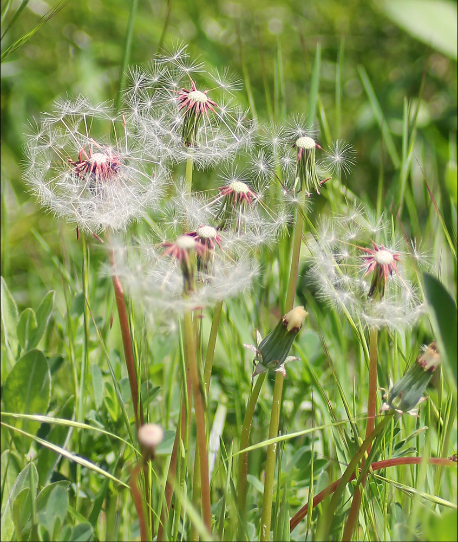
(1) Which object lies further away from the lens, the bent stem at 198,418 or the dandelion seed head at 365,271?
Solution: The dandelion seed head.
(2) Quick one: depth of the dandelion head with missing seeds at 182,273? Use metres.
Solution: 0.231 metres.
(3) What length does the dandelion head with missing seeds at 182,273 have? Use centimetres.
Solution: 3.8 centimetres.
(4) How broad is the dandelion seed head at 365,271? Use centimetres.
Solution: 4.0 centimetres.
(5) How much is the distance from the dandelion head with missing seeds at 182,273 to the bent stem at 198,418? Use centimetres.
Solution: 3.6 centimetres.
